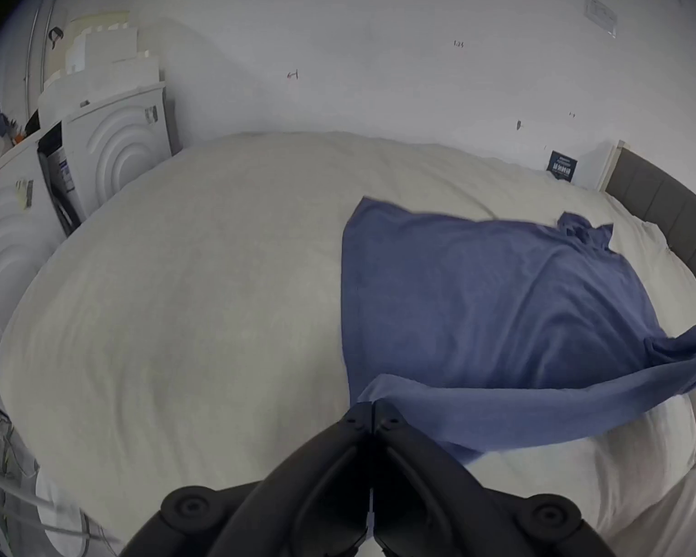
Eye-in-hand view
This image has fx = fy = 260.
The camera is separated from the point at (516, 313) by 10.1 inches.
The camera's distance to the point at (160, 360) comes out to 8.6 inches.
The real-world distance between the point at (516, 313) and the point at (207, 327) is approximately 13.7 inches.
